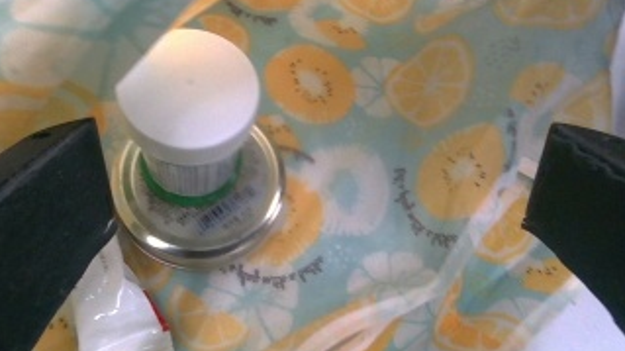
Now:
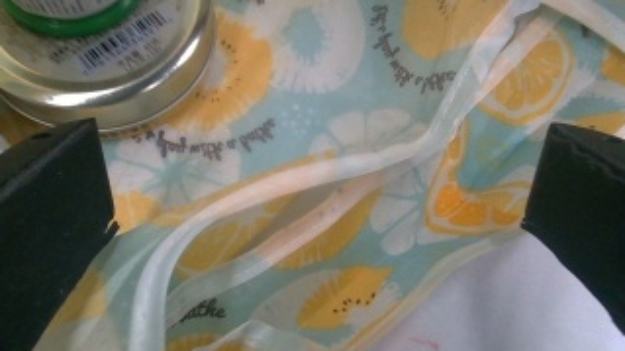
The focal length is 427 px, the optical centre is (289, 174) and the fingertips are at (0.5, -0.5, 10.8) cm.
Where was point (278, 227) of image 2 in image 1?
[332, 348]
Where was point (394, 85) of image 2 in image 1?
[410, 233]
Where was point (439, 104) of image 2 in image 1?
[445, 258]
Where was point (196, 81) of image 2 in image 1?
[271, 231]
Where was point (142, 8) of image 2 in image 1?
[239, 183]
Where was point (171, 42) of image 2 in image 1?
[260, 208]
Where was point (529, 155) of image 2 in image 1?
[509, 289]
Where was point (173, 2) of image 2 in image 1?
[261, 178]
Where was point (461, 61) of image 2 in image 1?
[461, 229]
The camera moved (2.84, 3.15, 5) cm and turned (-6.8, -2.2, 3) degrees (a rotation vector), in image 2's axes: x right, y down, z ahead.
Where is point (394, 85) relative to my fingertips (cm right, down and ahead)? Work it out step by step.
Match in image 1: (410, 233)
Lens distortion: small
With the camera's turn undone = (410, 233) rotated by (6.8, 2.2, -3) degrees = (428, 176)
Disparity in y = 176 - 85 = 91 px
Pixels from centre = 176 - 174 = 2 px
Depth = (focal length * move down - pixels from centre * move ahead) / disparity = (427 * 3.15 - 2 * 5) / 91 = (1345.05 - 10) / 91 = 1335.05 / 91 = 14.7 cm
Right of the camera = (x - centre x) * depth / focal length = (394 - 289) * 14.7 / 427 = 3.6 cm
Down from the camera = (y - centre y) * depth / focal length = (85 - 174) * 14.7 / 427 = -3.1 cm
Offset = (right, down, depth) - fingertips = (3.6, -3.1, 14.7) - (0.5, -0.5, 10.8) = (3.1, -2.6, 3.9) cm
Between the fingers? no
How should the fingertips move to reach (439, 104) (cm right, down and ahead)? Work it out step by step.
Match in image 1: (445, 258)
Lens distortion: small
With the camera's turn undone = (445, 258) rotated by (6.8, 2.2, -3) degrees = (464, 199)
Disparity in y = 199 - 104 = 95 px
Pixels from centre = 199 - 174 = 25 px
Depth = (focal length * move down - pixels from centre * move ahead) / disparity = (427 * 3.15 - 25 * 5) / 95 = (1345.05 - 125) / 95 = 1220.05 / 95 = 12.8 cm
Right of the camera = (x - centre x) * depth / focal length = (439 - 289) * 12.8 / 427 = 4.5 cm
Down from the camera = (y - centre y) * depth / focal length = (104 - 174) * 12.8 / 427 = -2.1 cm
Offset = (right, down, depth) - fingertips = (4.5, -2.1, 12.8) - (0.5, -0.5, 10.8) = (4.0, -1.6, 2.0) cm
Between the fingers? no
